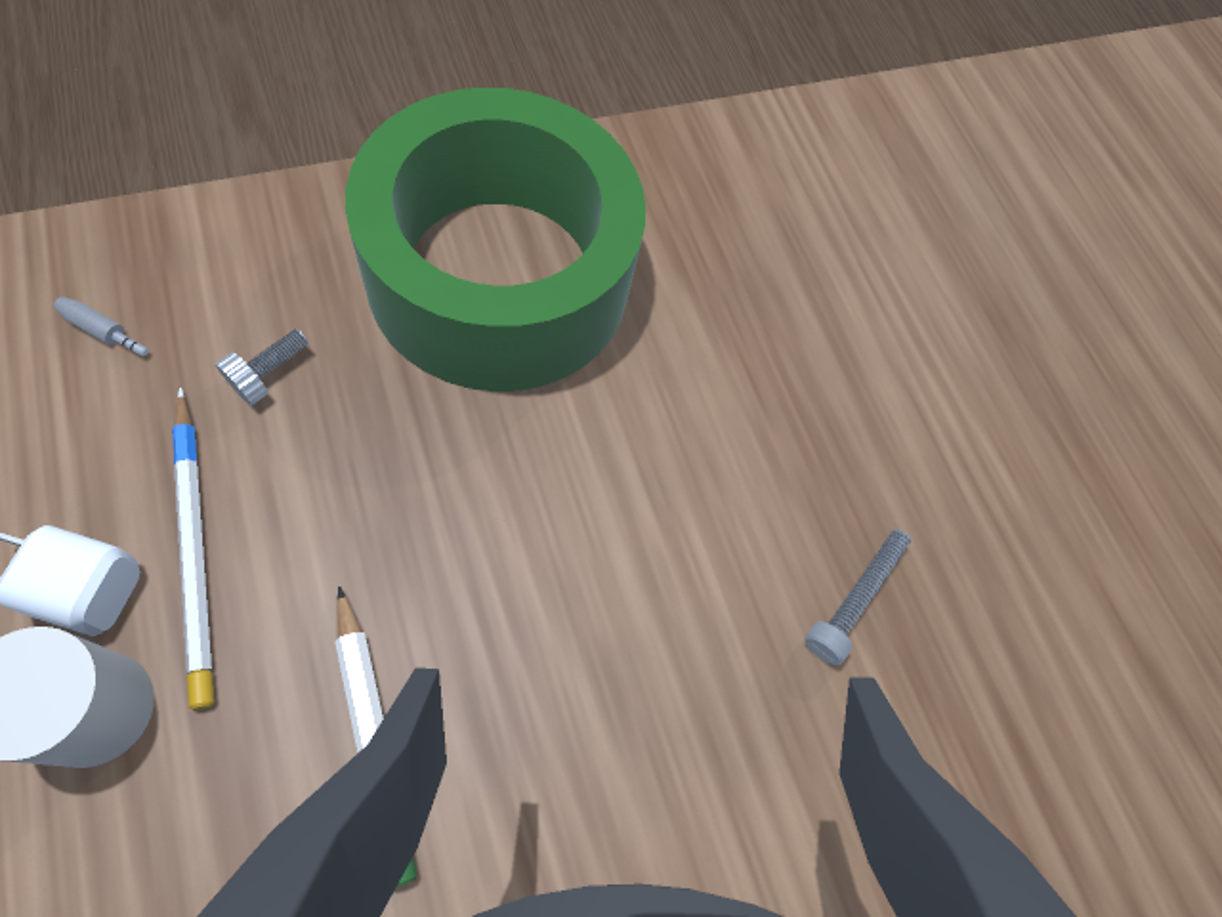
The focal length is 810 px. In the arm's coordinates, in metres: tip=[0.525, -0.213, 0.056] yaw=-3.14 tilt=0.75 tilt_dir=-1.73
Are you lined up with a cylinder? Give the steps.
Cylinder: pixel (69, 700)
Spot straight below the gripper: (584, 757)
Offset right in the image ≈ -0.146 m
Offset up in the image ≈ 0.007 m
Image right, in the arm's axes = (cos(yaw), sin(yaw)) = (cos(-3.14), sin(-3.14)) = (-1.000, -0.002)
Image up, in the arm's axes = (-sin(yaw), cos(yaw)) = (0.002, -1.000)
Move = offset right · image right + offset up · image up = -0.146 · (-1.000, -0.002) + 0.007 · (0.002, -1.000) = (0.146, -0.007) m
New position = tip + move = (0.525, -0.213) + (0.146, -0.007) = (0.671, -0.220) m
Length of the move = √(0.146² + (-0.007)²) = 0.146 m
Lined up (within 0.02 m)? 0.146 ≥ 0.02, so no
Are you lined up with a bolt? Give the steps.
Bolt: pixel (856, 602)
Spot straight below the gripper: (584, 757)
Offset right in the image ≈ 0.094 m
Offset up in the image ≈ 0.055 m
Image right, in the arm's axes = (cos(yaw), sin(yaw)) = (cos(-3.14), sin(-3.14)) = (-1.000, -0.002)
Image up, in the arm's axes = (-sin(yaw), cos(yaw)) = (0.002, -1.000)
Move = offset right · image right + offset up · image up = 0.094 · (-1.000, -0.002) + 0.055 · (0.002, -1.000) = (-0.094, -0.055) m
New position = tip + move = (0.525, -0.213) + (-0.094, -0.055) = (0.431, -0.268) m
Length of the move = √((-0.094)² + (-0.055)²) = 0.109 m
Lined up (within 0.02 m)? 0.109 ≥ 0.02, so no
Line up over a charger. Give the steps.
Charger: pixel (67, 579)
Spot straight below the gripper: (584, 757)
Offset right in the image ≈ -0.164 m
Offset up in the image ≈ 0.043 m
Image right, in the arm's axes = (cos(yaw), sin(yaw)) = (cos(-3.14), sin(-3.14)) = (-1.000, -0.002)
Image up, in the arm's axes = (-sin(yaw), cos(yaw)) = (0.002, -1.000)
Move = offset right · image right + offset up · image up = -0.164 · (-1.000, -0.002) + 0.043 · (0.002, -1.000) = (0.164, -0.043) m
New position = tip + move = (0.525, -0.213) + (0.164, -0.043) = (0.689, -0.256) m
Length of the move = √(0.164² + (-0.043)²) = 0.170 m
Lined up already (within 0.02 m)? 0.170 ≥ 0.02, so no
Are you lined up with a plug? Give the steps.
Plug: pixel (96, 323)
Spot straight below the gripper: (584, 757)
Offset right in the image ≈ -0.189 m
Offset up in the image ≈ 0.143 m
Image right, in the arm's axes = (cos(yaw), sin(yaw)) = (cos(-3.14), sin(-3.14)) = (-1.000, -0.002)
Image up, in the arm's axes = (-sin(yaw), cos(yaw)) = (0.002, -1.000)
Move = offset right · image right + offset up · image up = -0.189 · (-1.000, -0.002) + 0.143 · (0.002, -1.000) = (0.189, -0.143) m
New position = tip + move = (0.525, -0.213) + (0.189, -0.143) = (0.714, -0.356) m
Length of the move = √(0.189² + (-0.143)²) = 0.237 m
Lined up (within 0.02 m)? 0.237 ≥ 0.02, so no
